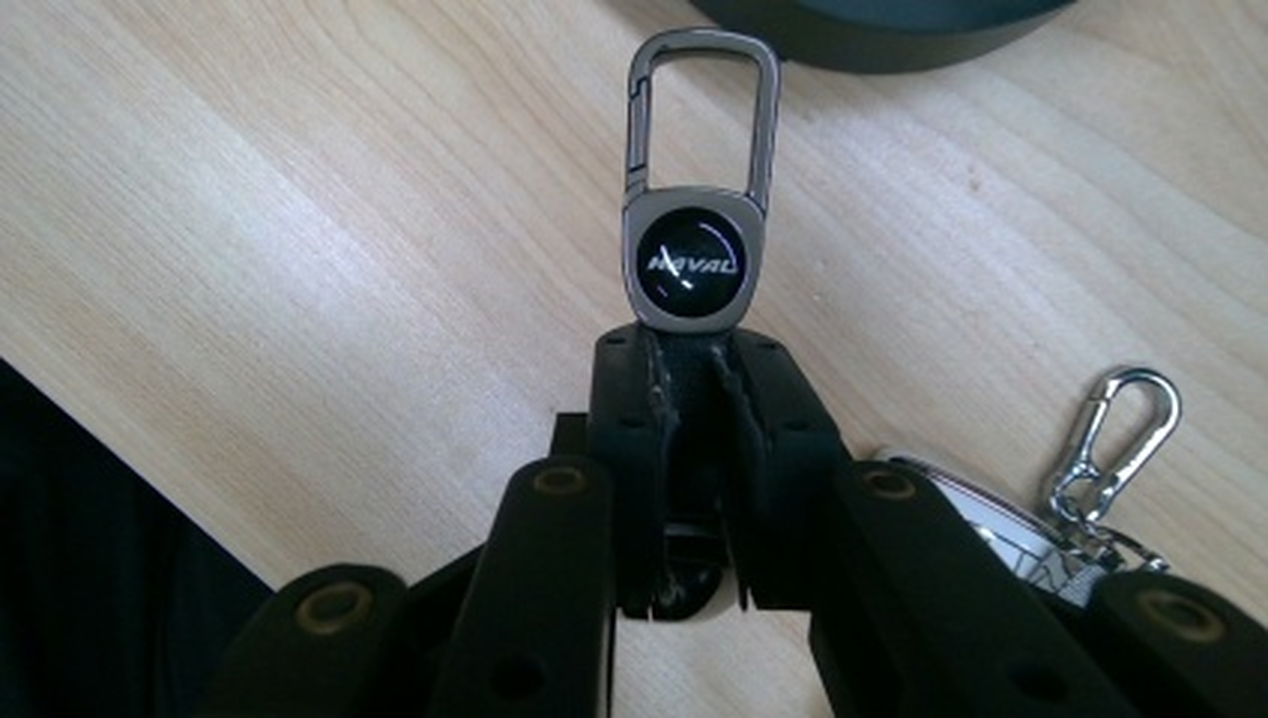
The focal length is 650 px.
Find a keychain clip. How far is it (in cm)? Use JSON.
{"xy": [1081, 507], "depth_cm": 17.6}
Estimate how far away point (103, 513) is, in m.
0.276
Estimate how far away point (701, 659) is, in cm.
18.5
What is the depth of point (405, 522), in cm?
18.2
